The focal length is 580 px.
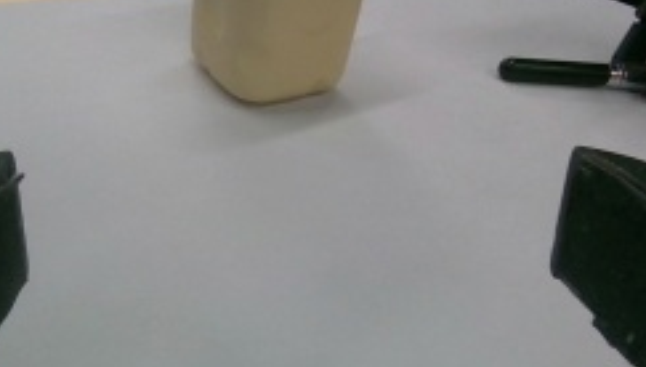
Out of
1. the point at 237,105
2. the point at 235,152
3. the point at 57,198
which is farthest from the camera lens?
the point at 237,105

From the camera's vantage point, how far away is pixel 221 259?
0.237 m

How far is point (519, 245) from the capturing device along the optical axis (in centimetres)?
28.6

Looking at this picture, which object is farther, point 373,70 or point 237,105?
point 373,70

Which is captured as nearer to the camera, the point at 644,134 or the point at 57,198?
the point at 57,198

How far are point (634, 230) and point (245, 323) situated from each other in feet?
0.513

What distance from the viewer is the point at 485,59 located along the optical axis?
0.457 metres

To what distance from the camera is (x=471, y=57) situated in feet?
1.496

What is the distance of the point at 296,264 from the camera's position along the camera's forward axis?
24.5 cm

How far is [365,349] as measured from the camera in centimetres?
21.8

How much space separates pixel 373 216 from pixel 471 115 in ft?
0.443

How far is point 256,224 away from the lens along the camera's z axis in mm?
259

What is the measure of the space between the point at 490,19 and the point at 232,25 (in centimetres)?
30.7

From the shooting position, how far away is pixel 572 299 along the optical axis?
0.264 metres

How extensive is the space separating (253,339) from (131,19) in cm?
28.6

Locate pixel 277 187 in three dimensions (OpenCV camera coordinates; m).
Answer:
(-0.023, 0.002, 0.283)

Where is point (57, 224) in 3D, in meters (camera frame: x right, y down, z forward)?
(-0.112, 0.018, 0.231)

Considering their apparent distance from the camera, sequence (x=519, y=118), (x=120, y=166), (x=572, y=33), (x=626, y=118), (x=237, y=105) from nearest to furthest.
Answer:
1. (x=120, y=166)
2. (x=237, y=105)
3. (x=519, y=118)
4. (x=626, y=118)
5. (x=572, y=33)

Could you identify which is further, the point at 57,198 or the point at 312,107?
the point at 312,107

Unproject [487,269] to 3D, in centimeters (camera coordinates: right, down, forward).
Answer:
(7.0, 3.7, 26.8)

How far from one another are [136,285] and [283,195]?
0.287 feet

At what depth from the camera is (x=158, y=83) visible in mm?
338

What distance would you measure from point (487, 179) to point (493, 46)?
7.80 inches
